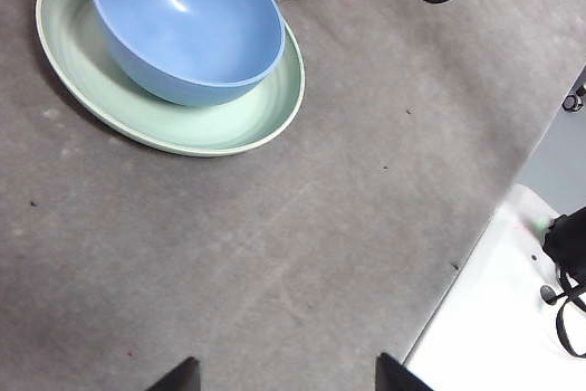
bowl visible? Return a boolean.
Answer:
True
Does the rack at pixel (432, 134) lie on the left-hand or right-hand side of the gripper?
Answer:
I can't spot any rack.
